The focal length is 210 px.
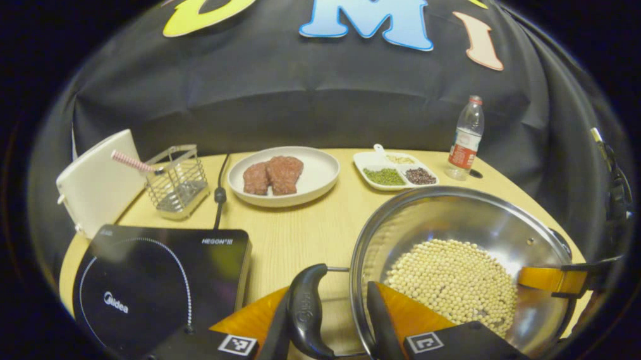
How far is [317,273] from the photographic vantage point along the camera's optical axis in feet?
0.44

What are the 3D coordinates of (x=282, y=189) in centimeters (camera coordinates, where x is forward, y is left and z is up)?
(33.9, 6.5, -1.8)

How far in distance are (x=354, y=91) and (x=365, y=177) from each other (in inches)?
10.92

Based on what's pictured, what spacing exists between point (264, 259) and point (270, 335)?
17.1cm

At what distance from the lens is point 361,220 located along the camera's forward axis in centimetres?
29.7

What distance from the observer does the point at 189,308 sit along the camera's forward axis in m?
0.11

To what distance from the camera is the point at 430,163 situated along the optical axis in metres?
0.49

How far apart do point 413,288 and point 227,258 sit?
194mm

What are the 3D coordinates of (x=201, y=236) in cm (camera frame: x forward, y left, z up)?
(19.2, 13.6, -6.9)

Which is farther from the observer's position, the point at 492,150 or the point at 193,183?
the point at 492,150

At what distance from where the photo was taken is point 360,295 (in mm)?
112

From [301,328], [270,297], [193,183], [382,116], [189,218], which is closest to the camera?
[301,328]

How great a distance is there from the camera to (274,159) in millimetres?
406

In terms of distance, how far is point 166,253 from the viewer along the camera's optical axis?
159mm

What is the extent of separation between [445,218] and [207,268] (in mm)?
276

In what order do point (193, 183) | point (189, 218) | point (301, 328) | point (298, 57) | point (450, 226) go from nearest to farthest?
point (301, 328)
point (450, 226)
point (189, 218)
point (193, 183)
point (298, 57)

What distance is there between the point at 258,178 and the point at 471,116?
48.9cm

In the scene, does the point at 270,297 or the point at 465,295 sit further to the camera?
the point at 465,295

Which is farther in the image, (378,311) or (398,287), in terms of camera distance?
(398,287)

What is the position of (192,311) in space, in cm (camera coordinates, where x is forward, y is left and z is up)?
(10.4, 10.7, -11.6)

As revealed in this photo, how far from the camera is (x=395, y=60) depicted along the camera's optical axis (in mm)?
430

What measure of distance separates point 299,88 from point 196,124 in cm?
30.7

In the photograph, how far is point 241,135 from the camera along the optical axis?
1.695 feet
